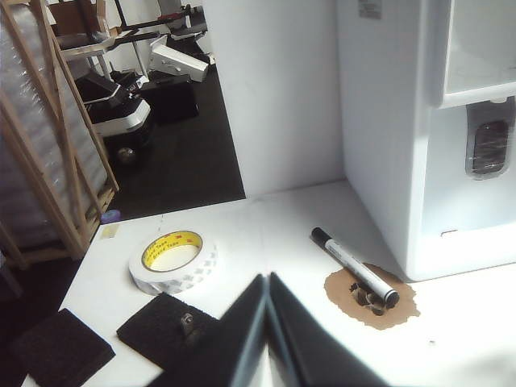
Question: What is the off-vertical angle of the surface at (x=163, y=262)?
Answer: 87 degrees

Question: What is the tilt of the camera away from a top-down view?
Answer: 56 degrees

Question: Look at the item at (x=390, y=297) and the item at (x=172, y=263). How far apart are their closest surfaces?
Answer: 13.3 cm

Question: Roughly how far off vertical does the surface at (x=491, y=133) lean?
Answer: 10 degrees

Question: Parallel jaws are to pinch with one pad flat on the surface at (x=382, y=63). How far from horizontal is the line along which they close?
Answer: 2 degrees

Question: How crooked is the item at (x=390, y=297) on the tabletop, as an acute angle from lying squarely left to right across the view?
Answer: 61 degrees

